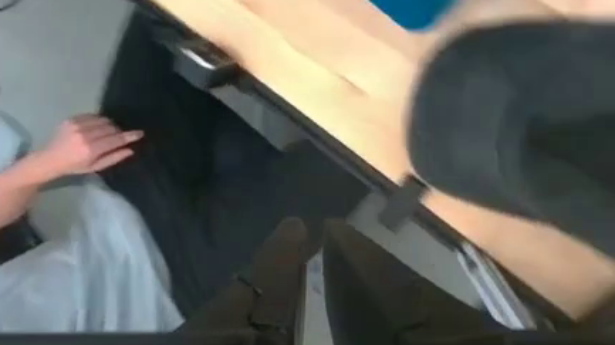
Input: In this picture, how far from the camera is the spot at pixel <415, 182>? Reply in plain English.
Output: As far as I can tell, the spot at pixel <415, 182> is 45.2 cm from the camera.
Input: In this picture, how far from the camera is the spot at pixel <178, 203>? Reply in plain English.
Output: As far as I can tell, the spot at pixel <178, 203> is 70.0 cm from the camera.
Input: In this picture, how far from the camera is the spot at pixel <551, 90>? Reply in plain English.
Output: As far as I can tell, the spot at pixel <551, 90> is 35.0 cm from the camera.
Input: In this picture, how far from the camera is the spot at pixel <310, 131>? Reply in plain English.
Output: As far as I can tell, the spot at pixel <310, 131> is 49.0 cm from the camera.
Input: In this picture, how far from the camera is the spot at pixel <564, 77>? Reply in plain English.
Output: As far as I can tell, the spot at pixel <564, 77> is 34.4 cm from the camera.
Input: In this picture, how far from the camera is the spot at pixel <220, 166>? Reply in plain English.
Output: As far as I can tell, the spot at pixel <220, 166> is 70.8 cm from the camera.
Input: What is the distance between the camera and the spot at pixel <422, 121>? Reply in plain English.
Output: The spot at pixel <422, 121> lies at roughly 39.9 cm from the camera.
